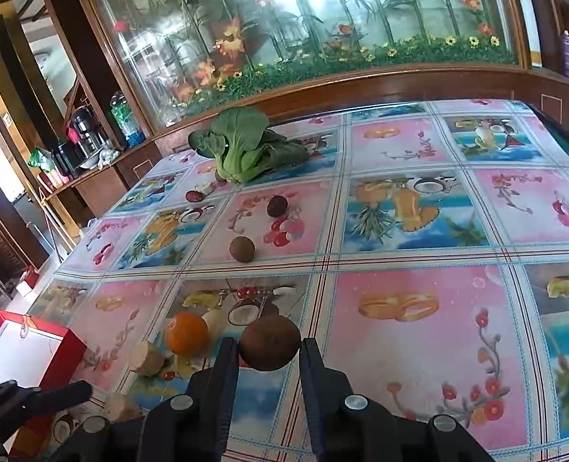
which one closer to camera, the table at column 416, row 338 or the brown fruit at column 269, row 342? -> Between the table at column 416, row 338 and the brown fruit at column 269, row 342, the one more in the foreground is the brown fruit.
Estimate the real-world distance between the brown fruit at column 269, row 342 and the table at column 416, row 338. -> Measured point to point, the brown fruit at column 269, row 342 and the table at column 416, row 338 are 95 millimetres apart.
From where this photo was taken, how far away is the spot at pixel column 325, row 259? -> Judging by eye, the spot at pixel column 325, row 259 is 228 millimetres from the camera.
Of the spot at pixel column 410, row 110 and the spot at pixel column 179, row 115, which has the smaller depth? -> The spot at pixel column 410, row 110 and the spot at pixel column 179, row 115 differ in depth, and the closer of them is the spot at pixel column 410, row 110.
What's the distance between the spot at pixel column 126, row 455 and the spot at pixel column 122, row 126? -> From the spot at pixel column 126, row 455 to the spot at pixel column 122, row 126 it is 1548 millimetres.
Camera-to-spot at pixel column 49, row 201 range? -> The range from the camera to the spot at pixel column 49, row 201 is 1640 millimetres.
